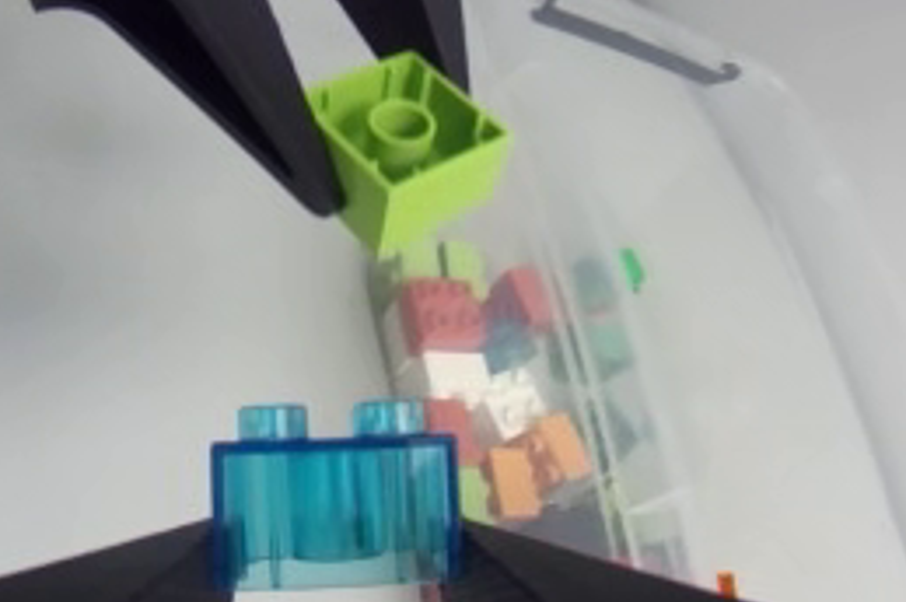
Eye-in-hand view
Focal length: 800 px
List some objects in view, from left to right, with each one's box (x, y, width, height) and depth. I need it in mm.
1. white toy brick: [395, 350, 98, 60], 325 mm
2. red toy brick: [399, 280, 87, 74], 328 mm
3. white toy brick: [469, 368, 77, 76], 267 mm
4. orange toy brick: [486, 448, 56, 74], 267 mm
5. red toy brick: [486, 266, 70, 66], 264 mm
6. orange toy brick: [518, 413, 73, 81], 237 mm

